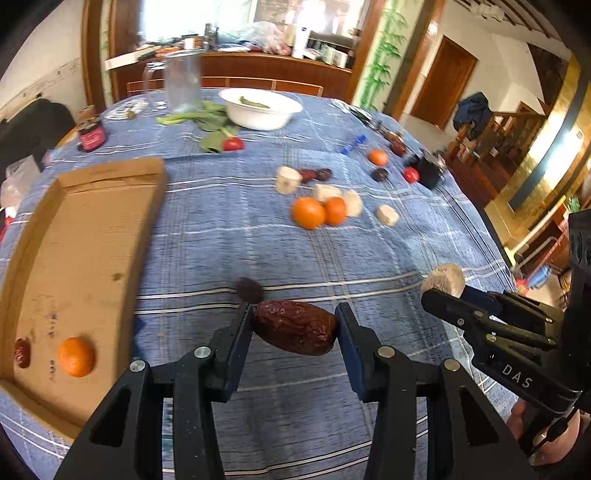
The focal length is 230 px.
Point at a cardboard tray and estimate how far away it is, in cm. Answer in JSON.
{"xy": [113, 214], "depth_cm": 20.9}
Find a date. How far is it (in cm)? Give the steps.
Position in the image: (298, 327)
Endpoints: (255, 317), (335, 336)
Apparent span = √((335 − 255)² + (336 − 317)²) = 82 px
Actual span ≈ 4.1 cm
Distance = focal length × actual span ÷ apparent span = 230 × 4.1 ÷ 82 = 11.5 cm
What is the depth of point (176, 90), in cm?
31.6
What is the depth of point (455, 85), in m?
2.695
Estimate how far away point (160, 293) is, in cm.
17.6
